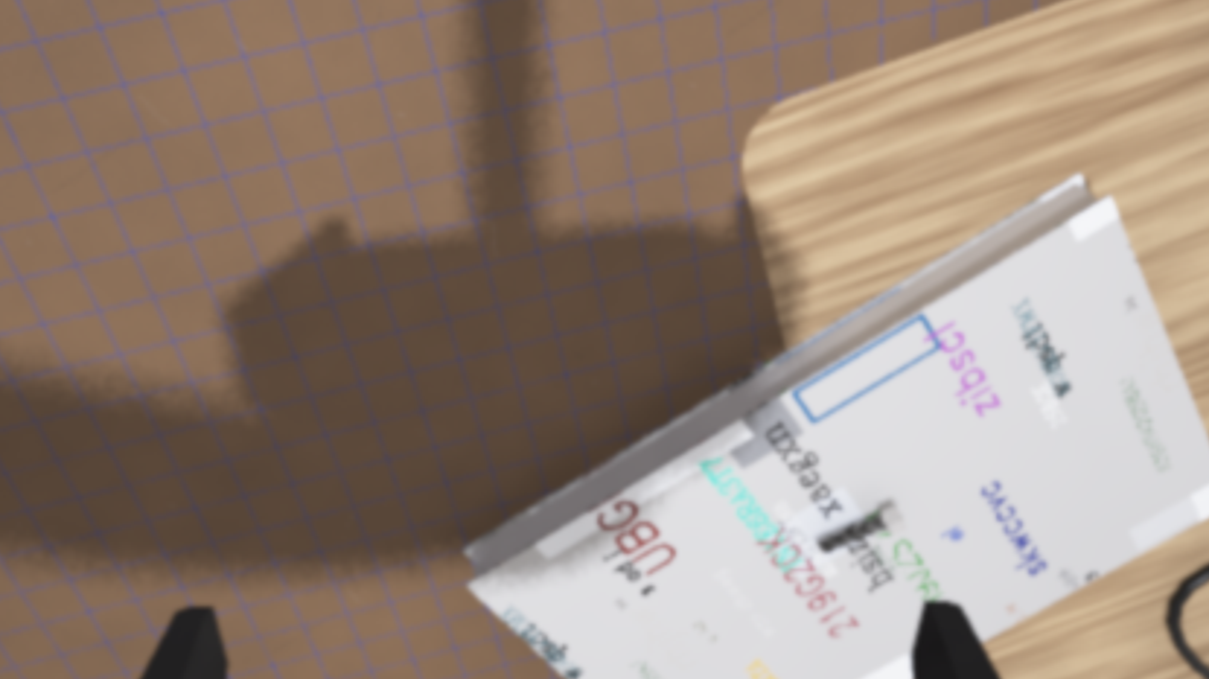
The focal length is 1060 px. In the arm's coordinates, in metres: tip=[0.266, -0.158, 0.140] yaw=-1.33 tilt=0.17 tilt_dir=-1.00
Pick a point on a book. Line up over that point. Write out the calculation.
Book: at (898, 403)
Going straight down, the gripper lands at: (475, 162)
Gap right in the image ≈ 0.114 m
Gap up in the image ≈ -0.076 m
Image right, in the arm's axes = (cos(yaw), sin(yaw)) = (cos(-1.33), sin(-1.33)) = (0.238, -0.971)
Image up, in the arm's axes = (-sin(yaw), cos(yaw)) = (0.971, 0.238)
Move = gap right * image right + gap up * image up = 0.114 * (0.238, -0.971) + (-0.076) * (0.971, 0.238) = (-0.047, -0.129) m
New position = tip + move = (0.266, -0.158) + (-0.047, -0.129) = (0.219, -0.287) m
Length of the move = sqrt((-0.047)^2 + (-0.129)^2) = 0.137 m
Already lined up (within 0.02 m)? 0.137 >= 0.02, so no
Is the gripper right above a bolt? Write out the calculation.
Bolt: at (866, 528)
Going straight down, the gripper lands at: (475, 162)
Gap right in the image ≈ 0.108 m
Gap up in the image ≈ -0.118 m
Image right, in the arm's axes = (cos(yaw), sin(yaw)) = (cos(-1.33), sin(-1.33)) = (0.238, -0.971)
Image up, in the arm's axes = (-sin(yaw), cos(yaw)) = (0.971, 0.238)
Move = gap right * image right + gap up * image up = 0.108 * (0.238, -0.971) + (-0.118) * (0.971, 0.238) = (-0.089, -0.133) m
New position = tip + move = (0.266, -0.158) + (-0.089, -0.133) = (0.177, -0.291) m
Length of the move = sqrt((-0.089)^2 + (-0.133)^2) = 0.160 m
Lined up (within 0.02 m)? 0.160 >= 0.02, so no
